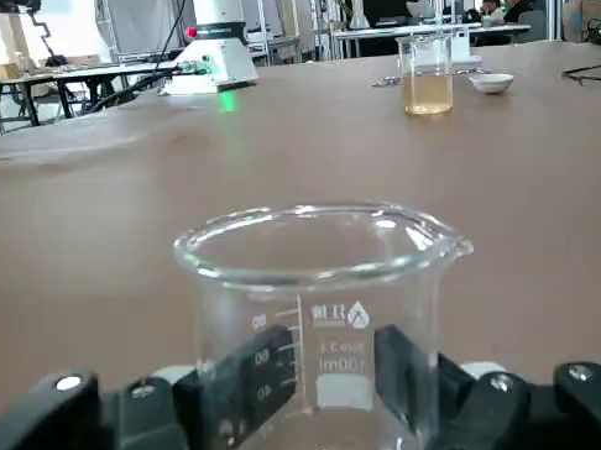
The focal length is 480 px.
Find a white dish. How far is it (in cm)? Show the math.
Location: (486, 82)
Edge pixels: (473, 83), (511, 83)
Size in pixels = 511 − 473 = 38 px
Actual size ≈ 5.7 cm
Depth = focal length × actual size / size in pixels = 480 × 5.7 / 38 = 72.0 cm
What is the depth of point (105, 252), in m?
0.301
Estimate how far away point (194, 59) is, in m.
1.104
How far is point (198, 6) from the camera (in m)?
1.100
